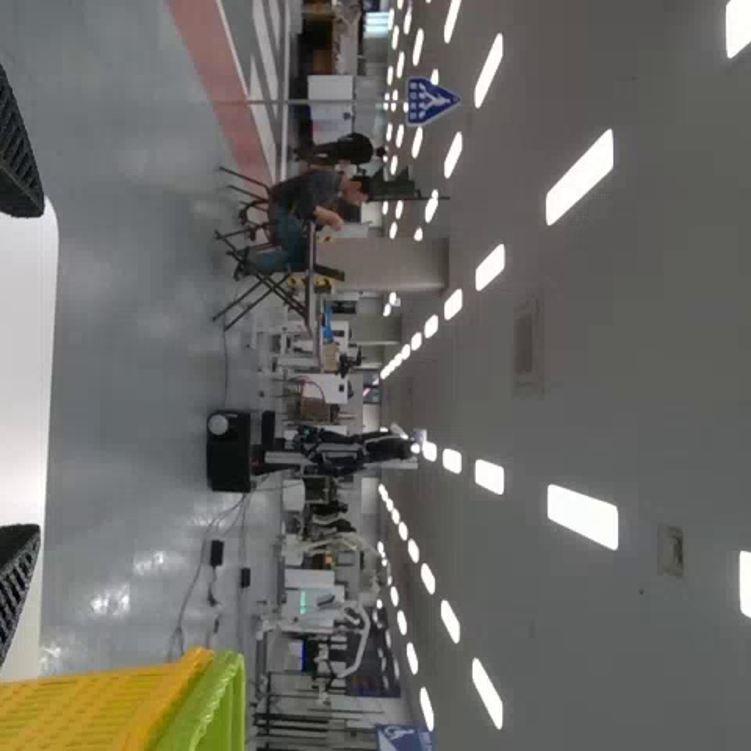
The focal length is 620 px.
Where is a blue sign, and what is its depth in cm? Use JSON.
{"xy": [429, 102], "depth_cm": 555.5}
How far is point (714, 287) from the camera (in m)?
2.872
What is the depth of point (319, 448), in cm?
447.8
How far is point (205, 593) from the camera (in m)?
4.543
